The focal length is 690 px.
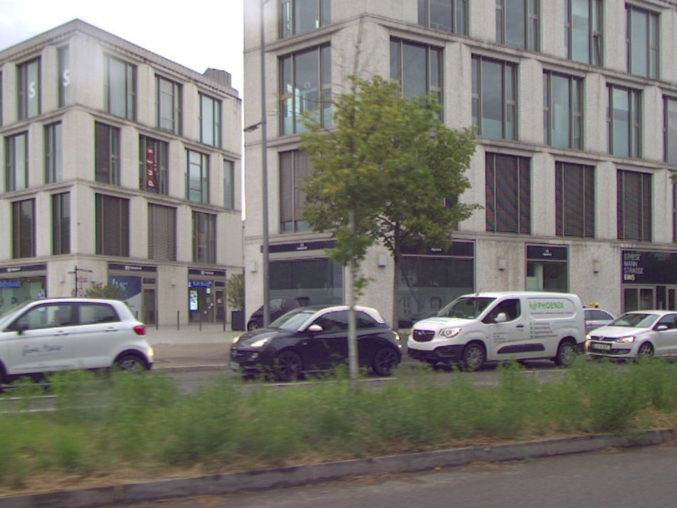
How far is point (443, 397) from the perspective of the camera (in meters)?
6.90

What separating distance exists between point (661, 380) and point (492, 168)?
2083 cm

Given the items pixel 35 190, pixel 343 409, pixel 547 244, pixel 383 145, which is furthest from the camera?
pixel 35 190

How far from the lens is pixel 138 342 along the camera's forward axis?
39.5 ft

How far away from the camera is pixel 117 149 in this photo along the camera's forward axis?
4040 cm

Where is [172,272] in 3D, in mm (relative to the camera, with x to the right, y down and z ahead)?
(-10670, 1127, 43584)

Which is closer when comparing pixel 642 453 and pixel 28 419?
pixel 28 419

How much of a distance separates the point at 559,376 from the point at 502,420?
174cm

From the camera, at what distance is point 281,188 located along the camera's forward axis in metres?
29.6

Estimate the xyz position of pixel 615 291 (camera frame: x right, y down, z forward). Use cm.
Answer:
(1335, 181, 3409)

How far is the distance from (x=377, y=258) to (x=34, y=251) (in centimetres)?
2254

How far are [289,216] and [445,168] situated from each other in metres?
11.7

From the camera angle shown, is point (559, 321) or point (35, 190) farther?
point (35, 190)

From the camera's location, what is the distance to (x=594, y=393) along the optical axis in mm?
8064

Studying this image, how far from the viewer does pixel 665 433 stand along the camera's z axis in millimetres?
8361

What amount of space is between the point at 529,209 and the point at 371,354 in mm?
19274

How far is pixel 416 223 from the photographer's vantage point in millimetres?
18816

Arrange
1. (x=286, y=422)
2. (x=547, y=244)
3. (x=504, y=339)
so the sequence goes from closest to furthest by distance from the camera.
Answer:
(x=286, y=422) → (x=504, y=339) → (x=547, y=244)

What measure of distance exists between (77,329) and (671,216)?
111 ft

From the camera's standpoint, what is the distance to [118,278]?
3953 centimetres

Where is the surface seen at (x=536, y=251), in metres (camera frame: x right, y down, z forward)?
(8.89, -0.04, 31.65)

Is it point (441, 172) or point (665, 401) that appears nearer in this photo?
point (665, 401)

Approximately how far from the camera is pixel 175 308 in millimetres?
43817
